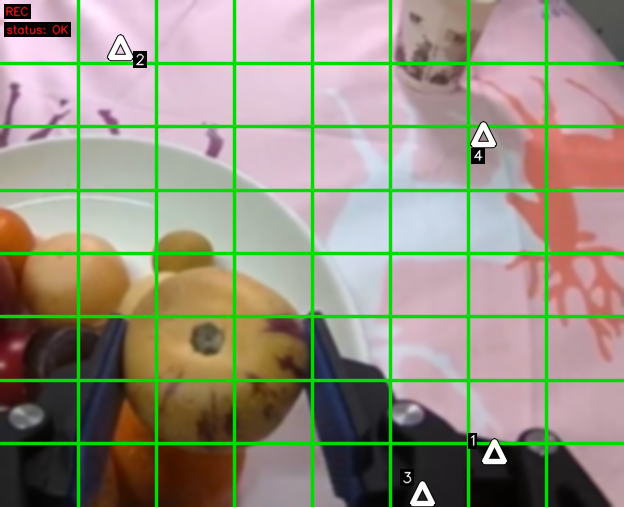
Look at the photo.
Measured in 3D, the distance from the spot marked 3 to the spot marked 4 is 27 cm.
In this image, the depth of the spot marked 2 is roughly 33 cm.
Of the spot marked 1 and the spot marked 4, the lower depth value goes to the spot marked 1.
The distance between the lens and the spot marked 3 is 7 cm.
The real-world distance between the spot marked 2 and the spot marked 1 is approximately 38 cm.
